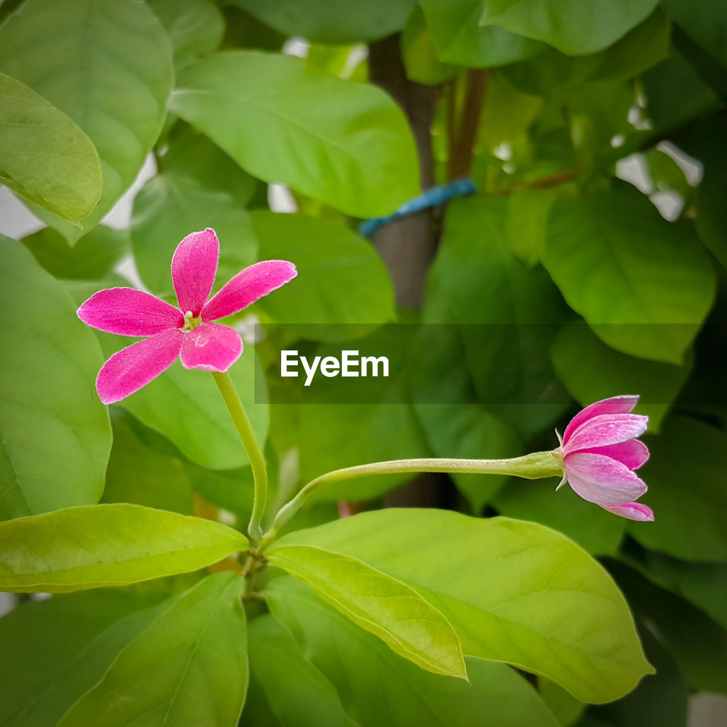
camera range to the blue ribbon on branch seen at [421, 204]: 26.3 cm
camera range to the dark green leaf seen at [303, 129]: 22.9 cm
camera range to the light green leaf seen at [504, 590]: 19.9 cm
